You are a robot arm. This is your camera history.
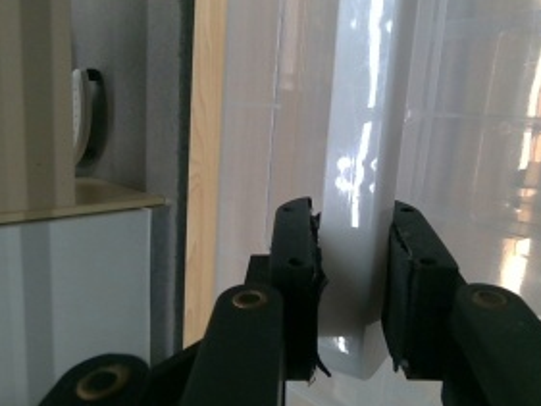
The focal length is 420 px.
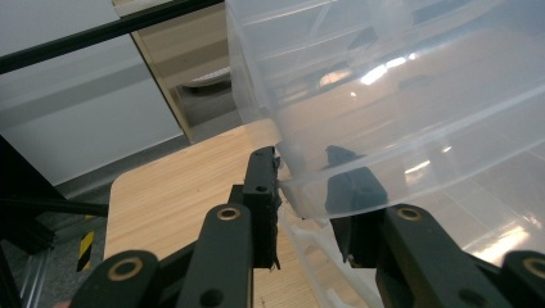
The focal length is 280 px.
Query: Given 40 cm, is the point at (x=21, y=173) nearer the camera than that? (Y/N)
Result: N
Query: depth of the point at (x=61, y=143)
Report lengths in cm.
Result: Approximately 127 cm.
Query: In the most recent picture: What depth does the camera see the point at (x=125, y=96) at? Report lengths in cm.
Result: About 127 cm from the camera.
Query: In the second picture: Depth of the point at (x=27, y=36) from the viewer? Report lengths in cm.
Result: The camera is 104 cm from the point at (x=27, y=36).
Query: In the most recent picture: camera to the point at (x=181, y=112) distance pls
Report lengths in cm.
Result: The camera is 153 cm from the point at (x=181, y=112).
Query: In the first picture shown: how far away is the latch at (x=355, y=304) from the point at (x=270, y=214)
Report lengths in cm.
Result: It comes to 32 cm.
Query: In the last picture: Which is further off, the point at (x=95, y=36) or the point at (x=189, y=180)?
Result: The point at (x=95, y=36) is the farther one.
